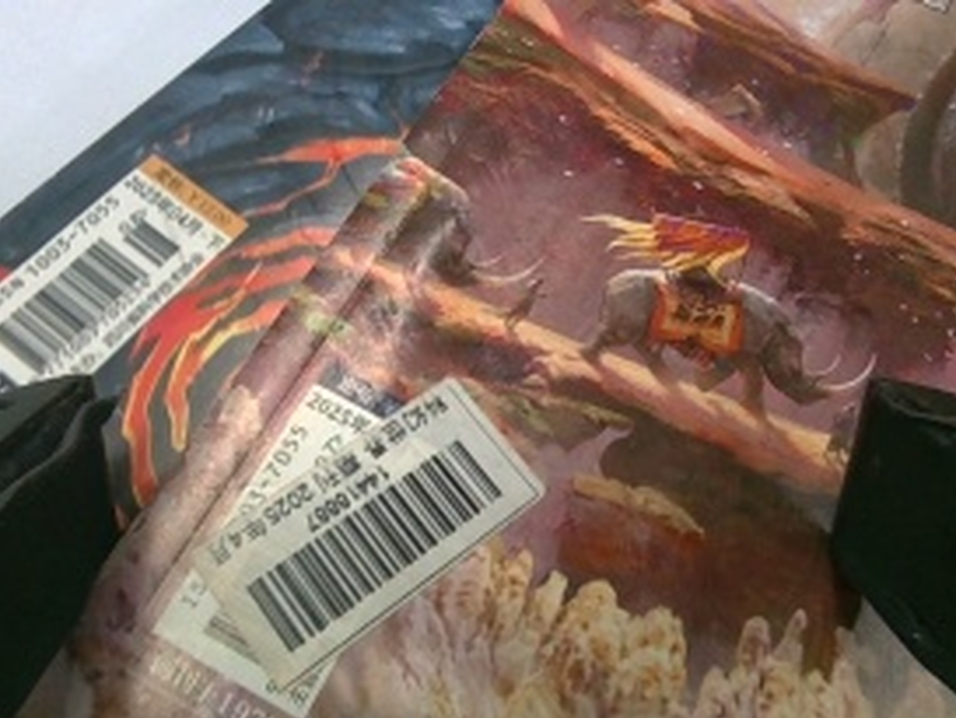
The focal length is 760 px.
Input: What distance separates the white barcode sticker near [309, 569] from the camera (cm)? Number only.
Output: 8.6
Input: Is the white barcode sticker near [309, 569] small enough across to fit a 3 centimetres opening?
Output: yes
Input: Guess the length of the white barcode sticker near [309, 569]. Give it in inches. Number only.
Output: 1.5
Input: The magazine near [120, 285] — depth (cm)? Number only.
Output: 10.9
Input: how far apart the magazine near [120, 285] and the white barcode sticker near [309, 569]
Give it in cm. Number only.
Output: 5.2
